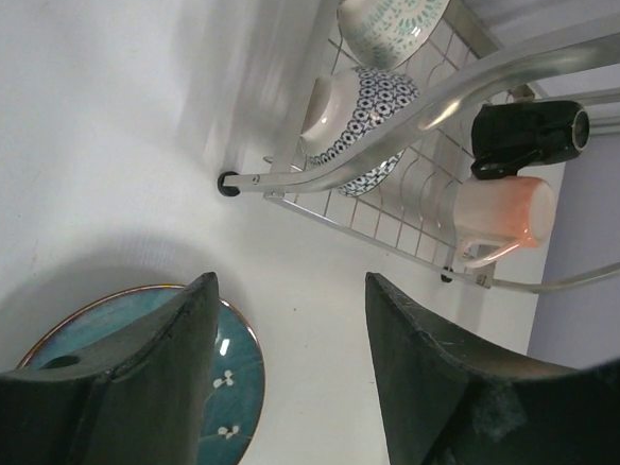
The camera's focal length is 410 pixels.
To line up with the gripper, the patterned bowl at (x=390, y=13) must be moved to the left in this image.
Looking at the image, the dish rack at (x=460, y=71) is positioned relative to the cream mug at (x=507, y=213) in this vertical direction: up.
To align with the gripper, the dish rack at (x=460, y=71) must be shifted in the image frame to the left.
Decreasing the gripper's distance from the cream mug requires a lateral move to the right.
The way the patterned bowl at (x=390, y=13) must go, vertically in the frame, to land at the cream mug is down.
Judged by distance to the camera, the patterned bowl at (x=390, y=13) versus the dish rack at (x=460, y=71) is farther.
